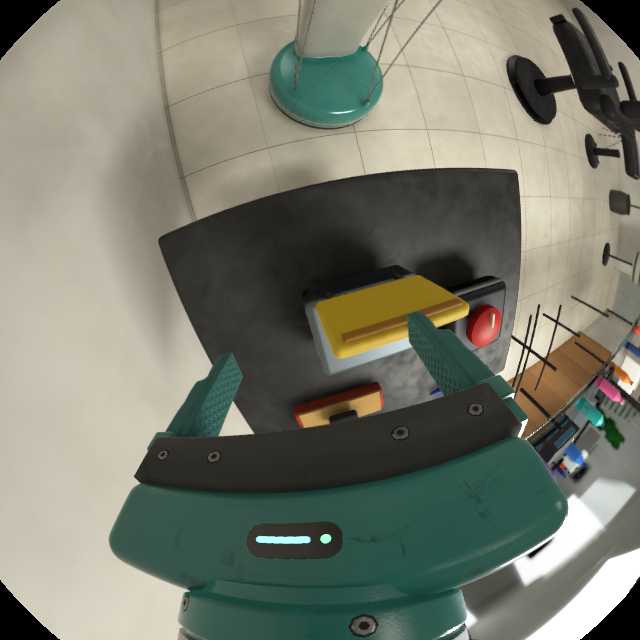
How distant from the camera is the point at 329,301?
9.44 inches

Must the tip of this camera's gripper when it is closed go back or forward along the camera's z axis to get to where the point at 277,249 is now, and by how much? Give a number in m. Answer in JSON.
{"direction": "forward", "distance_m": 0.157}

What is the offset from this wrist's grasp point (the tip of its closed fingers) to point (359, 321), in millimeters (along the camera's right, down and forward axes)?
(31, -16, 41)

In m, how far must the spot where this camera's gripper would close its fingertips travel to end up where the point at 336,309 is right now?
0.075

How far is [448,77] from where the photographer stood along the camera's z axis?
34.20 inches

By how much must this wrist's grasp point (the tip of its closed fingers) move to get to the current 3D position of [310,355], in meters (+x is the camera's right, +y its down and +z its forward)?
(-0.015, 0.038, 0.233)

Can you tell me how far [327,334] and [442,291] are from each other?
0.111 meters

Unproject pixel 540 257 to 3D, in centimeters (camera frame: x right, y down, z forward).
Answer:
(195.5, -55.4, 154.1)

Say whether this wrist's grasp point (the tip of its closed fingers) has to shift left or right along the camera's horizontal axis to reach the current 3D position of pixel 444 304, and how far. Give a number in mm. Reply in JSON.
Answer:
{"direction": "right", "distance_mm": 97}

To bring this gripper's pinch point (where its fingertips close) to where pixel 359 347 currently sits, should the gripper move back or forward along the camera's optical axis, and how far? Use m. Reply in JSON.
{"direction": "forward", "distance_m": 0.021}

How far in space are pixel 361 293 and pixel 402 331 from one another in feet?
0.250

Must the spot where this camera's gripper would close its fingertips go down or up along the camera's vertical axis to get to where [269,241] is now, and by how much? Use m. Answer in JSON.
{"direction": "up", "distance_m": 0.117}

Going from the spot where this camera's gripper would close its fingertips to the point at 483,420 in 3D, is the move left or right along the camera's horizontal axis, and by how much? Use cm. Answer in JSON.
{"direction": "right", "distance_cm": 4.0}

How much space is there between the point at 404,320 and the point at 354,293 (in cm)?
8.0

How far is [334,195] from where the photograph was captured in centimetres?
29.0

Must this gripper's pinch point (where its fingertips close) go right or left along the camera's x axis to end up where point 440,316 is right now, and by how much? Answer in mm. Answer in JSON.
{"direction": "right", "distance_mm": 92}

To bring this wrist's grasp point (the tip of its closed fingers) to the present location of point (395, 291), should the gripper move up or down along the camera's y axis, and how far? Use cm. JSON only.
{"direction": "up", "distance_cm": 4.4}

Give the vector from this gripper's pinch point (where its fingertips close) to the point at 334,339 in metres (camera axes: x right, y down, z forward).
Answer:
(0.011, -0.003, 0.027)

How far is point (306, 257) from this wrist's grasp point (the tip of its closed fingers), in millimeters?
196

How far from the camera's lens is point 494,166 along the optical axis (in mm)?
1166
